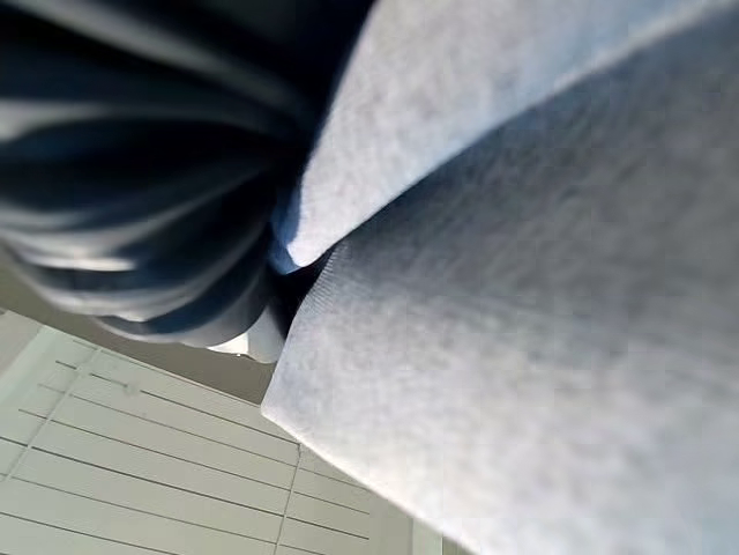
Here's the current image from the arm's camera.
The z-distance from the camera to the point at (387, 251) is 7.5cm.
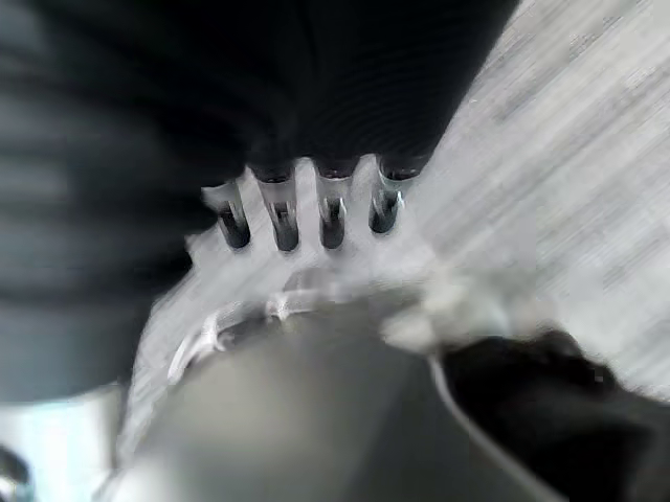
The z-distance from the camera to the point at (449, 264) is 56.2cm.
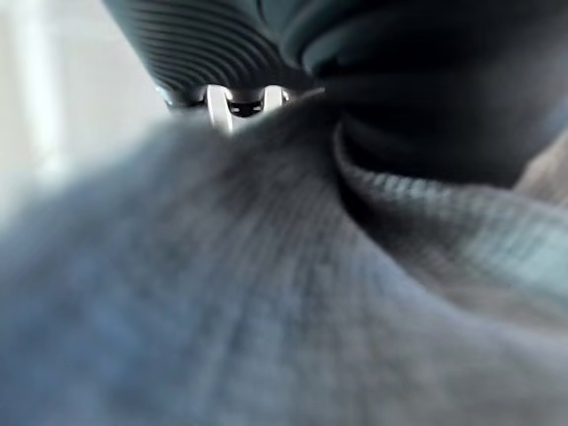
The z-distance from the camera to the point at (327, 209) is 7.0cm.
